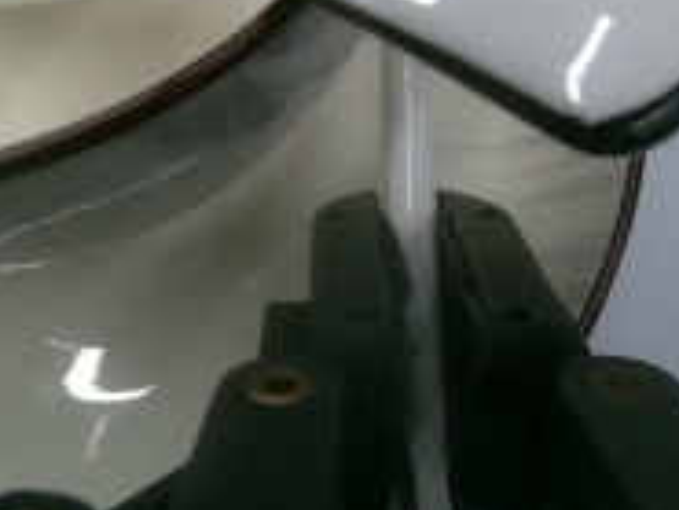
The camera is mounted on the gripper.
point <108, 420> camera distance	12 cm.
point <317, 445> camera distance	6 cm.
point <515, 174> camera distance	11 cm.
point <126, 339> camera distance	12 cm.
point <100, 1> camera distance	13 cm.
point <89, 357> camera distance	12 cm.
